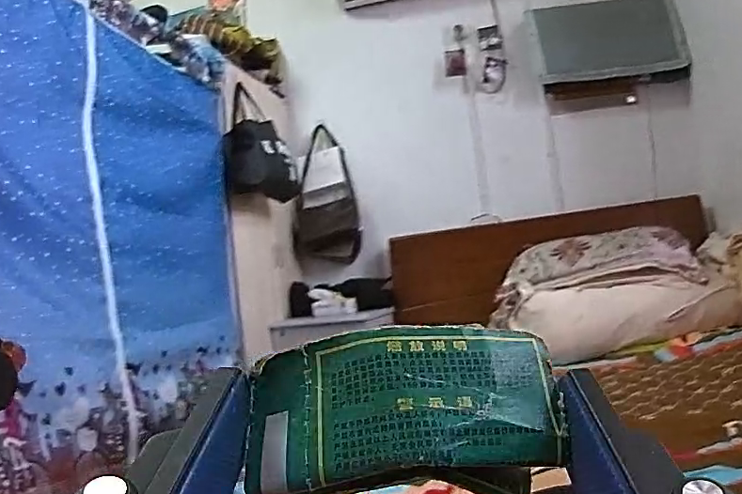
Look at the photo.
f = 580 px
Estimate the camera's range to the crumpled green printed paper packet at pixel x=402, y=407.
10.2 cm.
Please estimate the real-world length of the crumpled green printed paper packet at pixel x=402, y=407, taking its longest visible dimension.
6.1 cm.
